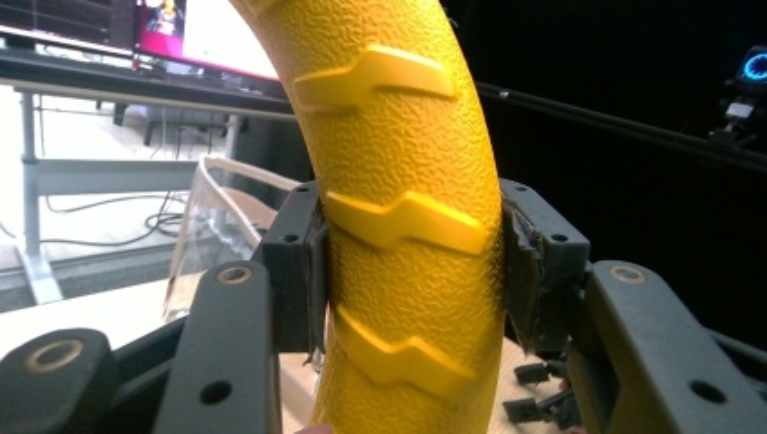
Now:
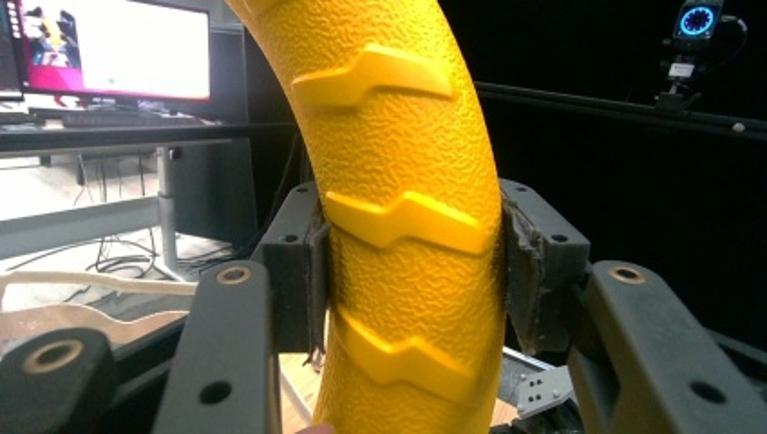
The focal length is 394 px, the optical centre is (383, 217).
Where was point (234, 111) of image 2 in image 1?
hidden
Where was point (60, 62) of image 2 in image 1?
[167, 30]
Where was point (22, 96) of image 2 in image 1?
[132, 55]
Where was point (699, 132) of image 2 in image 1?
[748, 170]
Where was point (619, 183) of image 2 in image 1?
[662, 209]
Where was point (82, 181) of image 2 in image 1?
[148, 142]
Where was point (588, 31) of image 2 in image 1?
[654, 64]
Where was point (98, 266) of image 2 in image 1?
[159, 217]
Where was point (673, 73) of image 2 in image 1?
[731, 112]
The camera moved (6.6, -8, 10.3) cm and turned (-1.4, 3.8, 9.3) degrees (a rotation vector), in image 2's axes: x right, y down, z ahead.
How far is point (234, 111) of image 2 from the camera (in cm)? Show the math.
In image 1: hidden, so can't triangulate
Depth ≈ 170.2 cm
